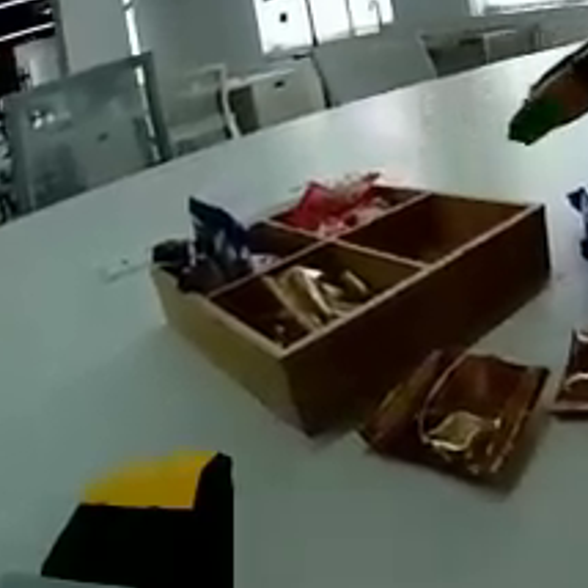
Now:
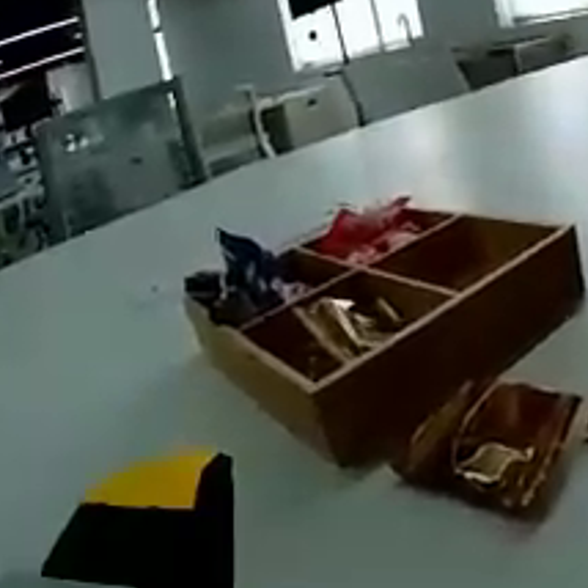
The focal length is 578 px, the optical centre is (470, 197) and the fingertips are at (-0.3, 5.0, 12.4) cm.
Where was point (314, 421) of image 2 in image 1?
[282, 387]
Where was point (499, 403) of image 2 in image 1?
[467, 374]
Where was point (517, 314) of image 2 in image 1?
[485, 289]
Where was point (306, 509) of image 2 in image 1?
[276, 478]
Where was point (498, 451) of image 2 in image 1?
[466, 420]
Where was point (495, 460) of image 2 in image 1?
[463, 429]
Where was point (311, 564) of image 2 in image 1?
[283, 534]
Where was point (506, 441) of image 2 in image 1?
[474, 410]
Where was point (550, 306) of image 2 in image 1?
[518, 282]
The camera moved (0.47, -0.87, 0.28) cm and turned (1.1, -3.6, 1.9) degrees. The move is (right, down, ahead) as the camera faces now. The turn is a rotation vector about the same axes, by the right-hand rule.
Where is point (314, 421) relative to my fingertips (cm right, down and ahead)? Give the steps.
Same point in image 1: (282, 387)
Lens distortion: too large to triangulate
Depth: about 25.1 cm
Right of the camera: about -7.3 cm
Down from the camera: about 10.6 cm
From the fingertips = (right, down, depth) - fingertips = (-7.3, 10.6, 25.1) - (-0.3, 5.0, 12.4) = (-7.0, 5.6, 12.7) cm
Between the fingers? no
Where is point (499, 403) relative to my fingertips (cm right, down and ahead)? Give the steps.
Same point in image 1: (467, 374)
Lens distortion: too large to triangulate
Depth: about 25.0 cm
Right of the camera: about 1.3 cm
Down from the camera: about 9.4 cm
From the fingertips = (right, down, depth) - fingertips = (1.3, 9.4, 25.0) - (-0.3, 5.0, 12.4) = (1.6, 4.4, 12.6) cm
Between the fingers? no
